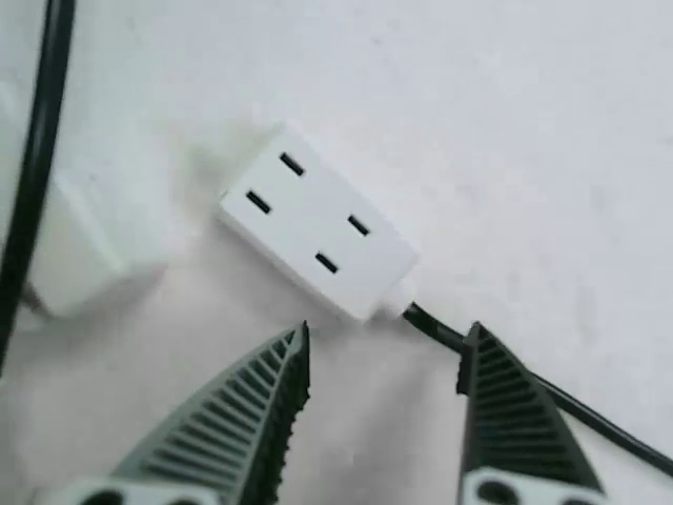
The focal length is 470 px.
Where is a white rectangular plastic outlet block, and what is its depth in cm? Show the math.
Location: (315, 238)
Endpoints: (245, 164), (402, 312)
Span in pixels = √((402 − 245)² + (312 − 164)²) = 216 px
Actual span ≈ 5.9 cm
Depth = focal length × actual span ÷ span in pixels = 470 × 5.9 ÷ 216 = 12.8 cm
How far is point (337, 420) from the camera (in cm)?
14.0
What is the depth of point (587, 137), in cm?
15.0
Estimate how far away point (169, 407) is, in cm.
13.6
